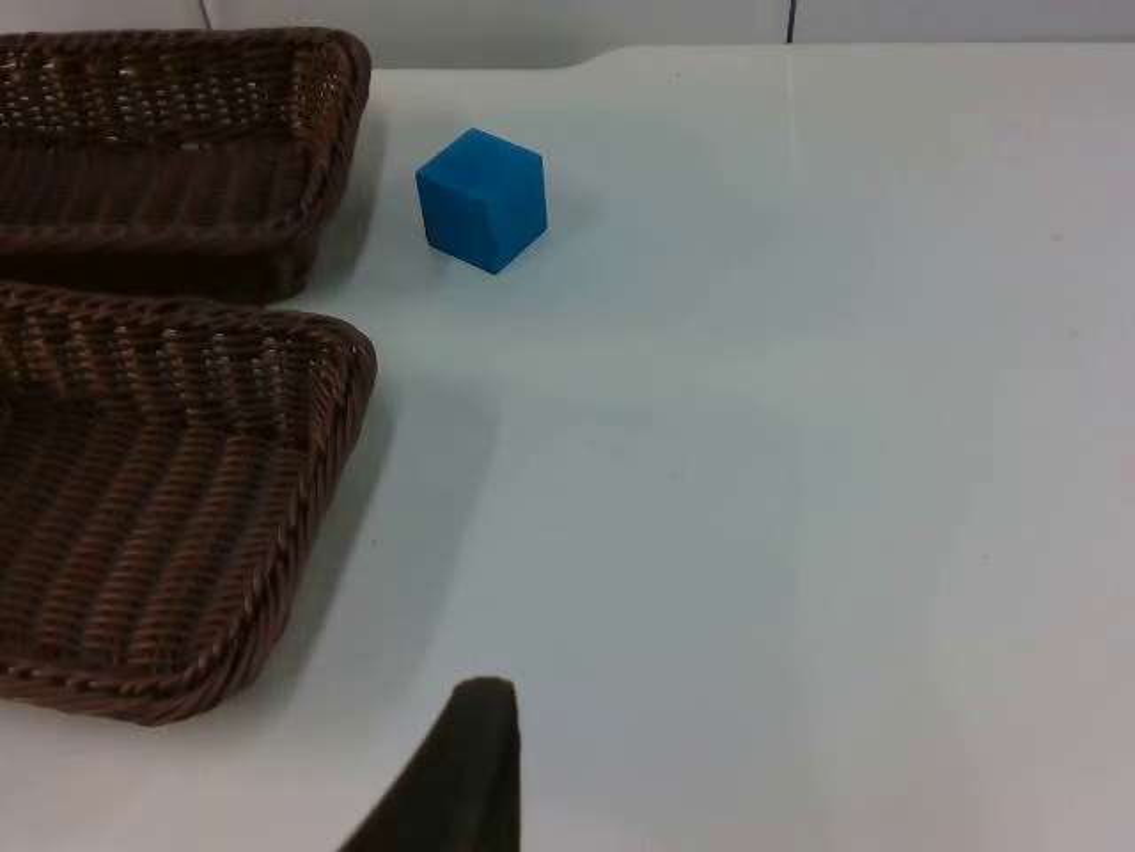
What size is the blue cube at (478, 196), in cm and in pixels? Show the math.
Real size: about 7.8 cm
Endpoints: (417, 170), (547, 227)
Size in the image = sqrt((547 - 417)^2 + (227 - 170)^2) = 142 px
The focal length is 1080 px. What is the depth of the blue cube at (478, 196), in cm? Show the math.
Depth = focal length * real size / size in the image = 1080 * 7.8 / 142 = 59.3 cm
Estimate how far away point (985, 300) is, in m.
0.552
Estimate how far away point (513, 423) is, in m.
0.516
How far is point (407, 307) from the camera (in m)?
0.574
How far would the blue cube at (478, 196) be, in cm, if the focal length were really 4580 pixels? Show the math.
Depth = focal length * real size / size in the image = 4580 * 7.8 / 142 = 251.6 cm
